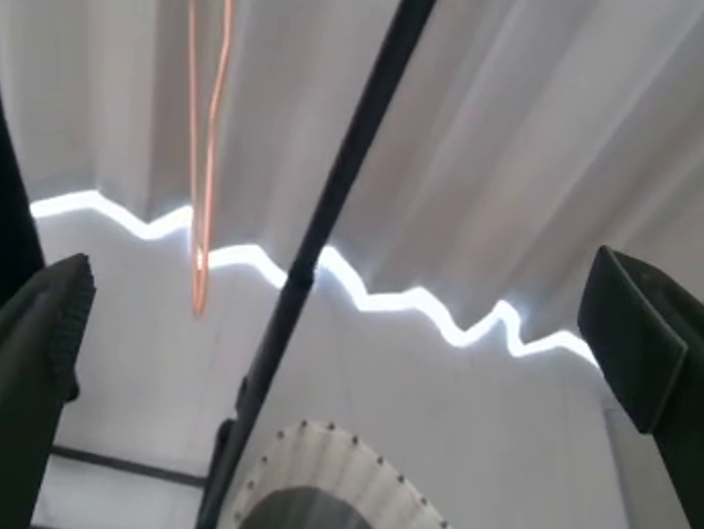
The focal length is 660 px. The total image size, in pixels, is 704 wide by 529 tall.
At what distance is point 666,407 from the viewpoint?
172 millimetres

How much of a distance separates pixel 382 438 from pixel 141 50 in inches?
33.92

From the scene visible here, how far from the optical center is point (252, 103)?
3.648 ft

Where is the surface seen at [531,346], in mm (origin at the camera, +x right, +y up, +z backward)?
(405, -186, -1546)

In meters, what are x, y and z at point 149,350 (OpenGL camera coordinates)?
(-0.403, -0.169, -1.280)

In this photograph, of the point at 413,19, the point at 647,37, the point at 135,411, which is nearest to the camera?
the point at 413,19

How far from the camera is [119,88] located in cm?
111.7

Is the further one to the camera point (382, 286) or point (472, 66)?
point (382, 286)

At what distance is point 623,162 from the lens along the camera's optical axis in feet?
3.62

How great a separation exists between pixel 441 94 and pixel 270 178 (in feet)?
1.14

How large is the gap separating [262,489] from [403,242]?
0.64 m

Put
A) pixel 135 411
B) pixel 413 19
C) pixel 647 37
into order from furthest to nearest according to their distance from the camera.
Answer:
pixel 135 411 > pixel 647 37 > pixel 413 19

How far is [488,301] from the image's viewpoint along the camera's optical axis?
1421mm

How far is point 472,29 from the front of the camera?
3.206 ft

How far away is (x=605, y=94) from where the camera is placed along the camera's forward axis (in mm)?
1022

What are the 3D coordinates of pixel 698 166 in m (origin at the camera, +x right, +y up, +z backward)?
(0.541, 0.153, -1.090)

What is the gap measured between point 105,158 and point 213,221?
9.60 inches

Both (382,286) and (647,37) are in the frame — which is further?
(382,286)

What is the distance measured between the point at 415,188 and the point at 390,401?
1.511 ft

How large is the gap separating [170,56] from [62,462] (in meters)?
0.72

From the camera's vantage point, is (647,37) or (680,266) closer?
(647,37)

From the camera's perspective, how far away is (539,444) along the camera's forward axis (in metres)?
1.47

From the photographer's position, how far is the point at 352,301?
1.47m
